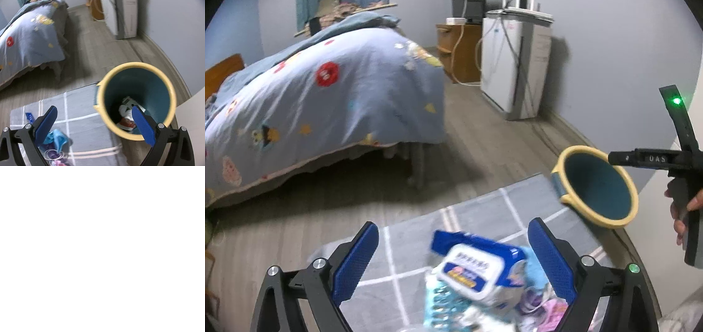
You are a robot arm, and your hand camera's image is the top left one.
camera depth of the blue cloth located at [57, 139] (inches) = 8.3
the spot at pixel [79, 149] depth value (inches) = 8.8
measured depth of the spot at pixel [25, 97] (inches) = 24.3
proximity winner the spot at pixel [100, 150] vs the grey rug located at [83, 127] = spot at pixel [100, 150]
